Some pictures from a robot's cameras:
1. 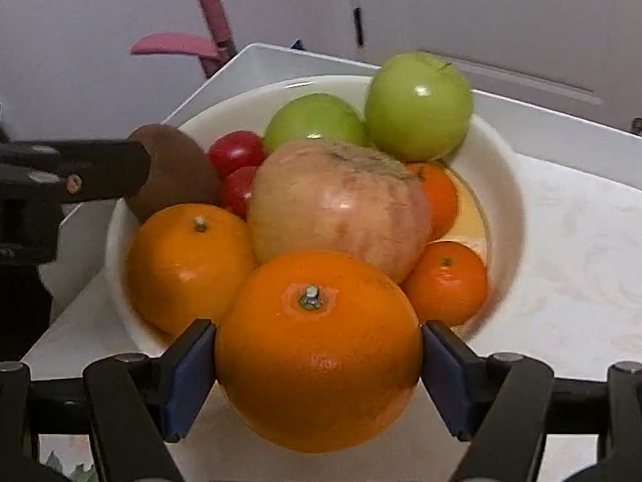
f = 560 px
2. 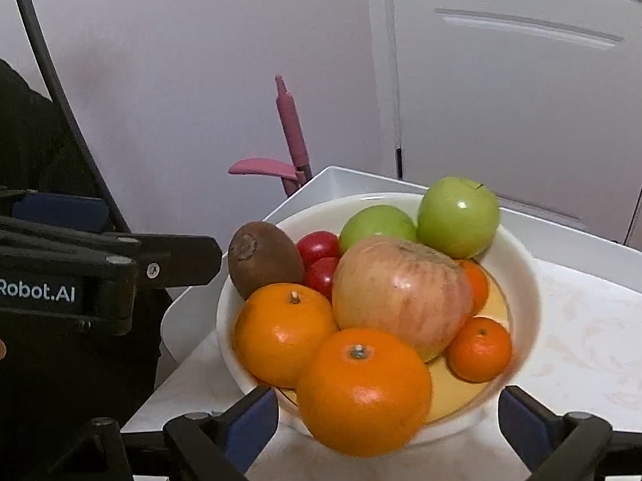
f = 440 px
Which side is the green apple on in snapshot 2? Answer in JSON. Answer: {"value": "right"}
